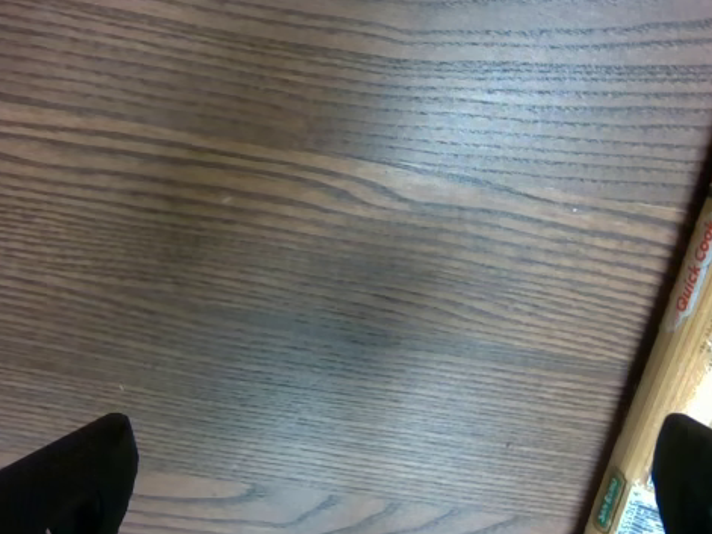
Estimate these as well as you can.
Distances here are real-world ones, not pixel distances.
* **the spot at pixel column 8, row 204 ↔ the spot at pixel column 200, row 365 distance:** 103 millimetres
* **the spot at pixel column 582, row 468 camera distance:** 236 millimetres
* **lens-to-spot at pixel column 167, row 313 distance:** 222 millimetres
